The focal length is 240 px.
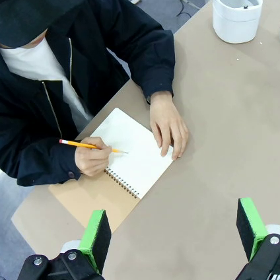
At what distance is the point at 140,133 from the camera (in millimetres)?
591

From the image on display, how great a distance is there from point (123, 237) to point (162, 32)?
1.746 ft

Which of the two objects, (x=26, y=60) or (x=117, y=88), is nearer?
(x=26, y=60)

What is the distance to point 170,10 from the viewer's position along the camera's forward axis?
1970mm

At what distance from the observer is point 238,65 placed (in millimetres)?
607

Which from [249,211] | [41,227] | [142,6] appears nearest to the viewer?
[249,211]

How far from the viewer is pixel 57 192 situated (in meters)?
0.583

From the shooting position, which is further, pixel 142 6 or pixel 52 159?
pixel 142 6

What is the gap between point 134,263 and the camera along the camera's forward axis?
0.486 meters

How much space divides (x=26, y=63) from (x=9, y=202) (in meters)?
1.378

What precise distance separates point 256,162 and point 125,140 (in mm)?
323

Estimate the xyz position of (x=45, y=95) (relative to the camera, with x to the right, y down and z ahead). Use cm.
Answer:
(-24.1, -11.3, 57.3)

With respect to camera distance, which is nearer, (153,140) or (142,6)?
(153,140)

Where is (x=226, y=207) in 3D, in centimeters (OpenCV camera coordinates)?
(18.9, 15.0, 49.0)

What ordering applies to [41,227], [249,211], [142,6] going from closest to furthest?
[249,211]
[41,227]
[142,6]

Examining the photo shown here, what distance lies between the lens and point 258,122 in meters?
0.541

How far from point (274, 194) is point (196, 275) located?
0.251 meters

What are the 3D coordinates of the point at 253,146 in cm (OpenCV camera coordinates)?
(26.9, 1.5, 52.5)

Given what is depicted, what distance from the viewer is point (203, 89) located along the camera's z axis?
0.602 meters

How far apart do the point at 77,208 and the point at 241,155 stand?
1.353 feet

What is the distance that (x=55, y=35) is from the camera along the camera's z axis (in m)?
0.493

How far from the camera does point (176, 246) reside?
0.483m

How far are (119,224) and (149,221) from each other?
6.9 cm
